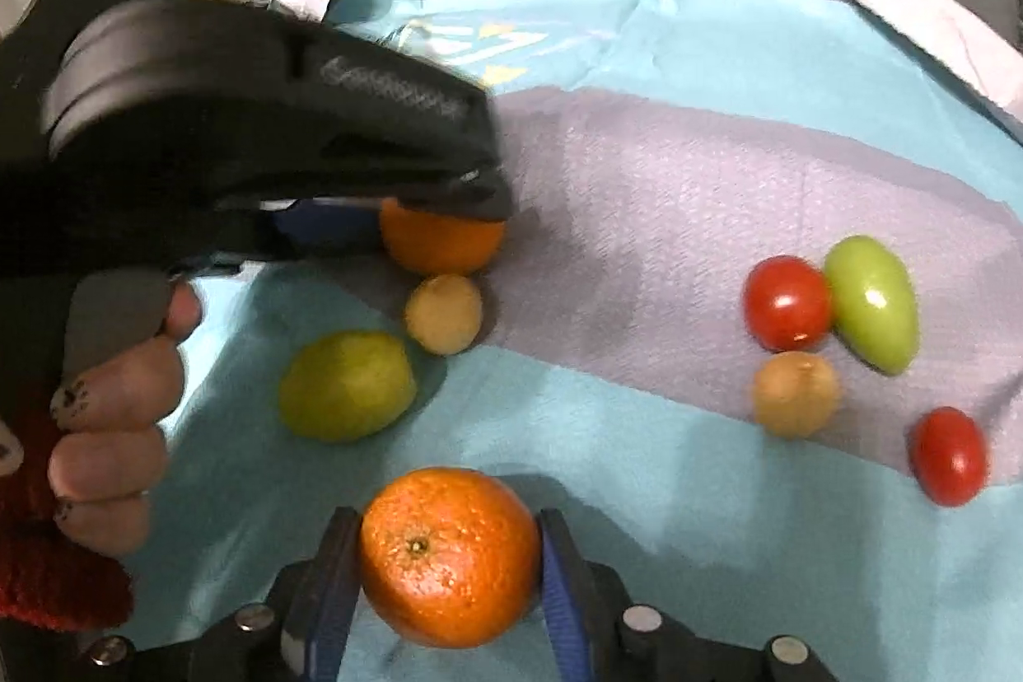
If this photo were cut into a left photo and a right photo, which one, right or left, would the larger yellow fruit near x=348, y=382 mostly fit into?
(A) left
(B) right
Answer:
(A)
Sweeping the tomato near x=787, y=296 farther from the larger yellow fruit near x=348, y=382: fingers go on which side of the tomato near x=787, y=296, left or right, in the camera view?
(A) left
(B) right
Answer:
(A)
